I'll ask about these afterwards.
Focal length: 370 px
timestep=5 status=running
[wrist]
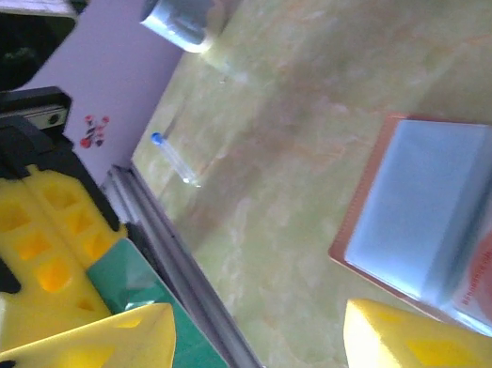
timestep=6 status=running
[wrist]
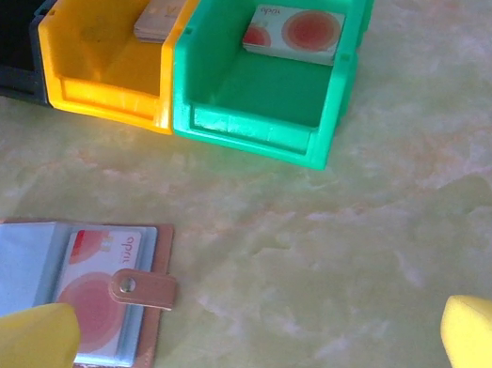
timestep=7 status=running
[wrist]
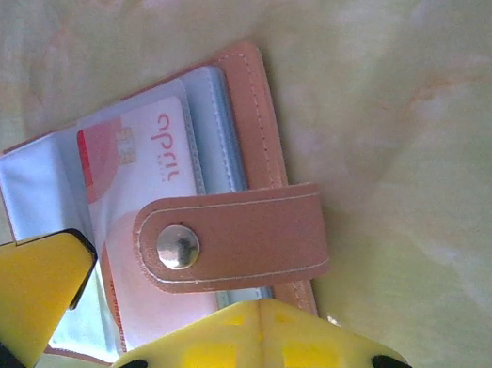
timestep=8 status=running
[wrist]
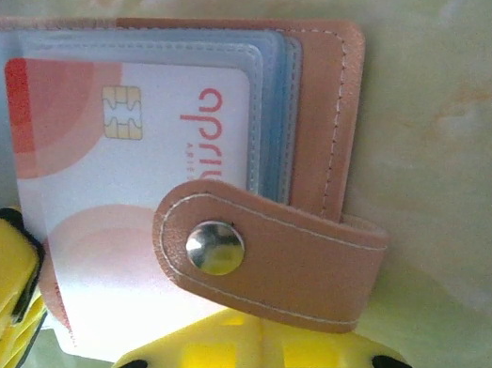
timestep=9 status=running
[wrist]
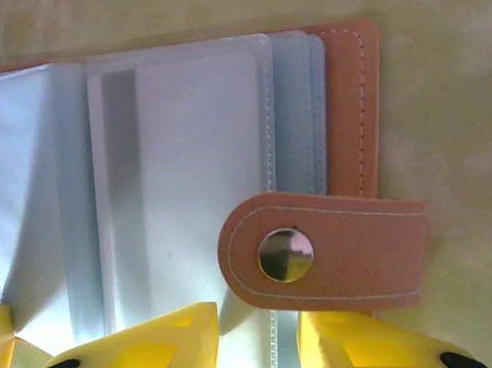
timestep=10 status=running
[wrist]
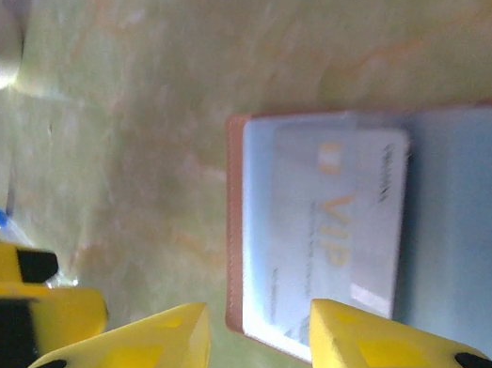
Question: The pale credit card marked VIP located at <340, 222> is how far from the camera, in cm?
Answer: 13.3

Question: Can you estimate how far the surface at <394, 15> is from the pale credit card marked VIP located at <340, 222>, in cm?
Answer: 7.7

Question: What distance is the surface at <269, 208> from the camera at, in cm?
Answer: 15.4

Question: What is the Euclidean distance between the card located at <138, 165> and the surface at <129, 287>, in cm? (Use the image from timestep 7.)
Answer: 4.3

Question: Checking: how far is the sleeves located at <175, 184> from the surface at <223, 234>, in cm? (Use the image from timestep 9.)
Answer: 3.6

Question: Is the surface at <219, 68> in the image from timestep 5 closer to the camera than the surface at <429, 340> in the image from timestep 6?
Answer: No.

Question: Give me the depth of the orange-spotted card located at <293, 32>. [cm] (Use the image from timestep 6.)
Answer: 33.4

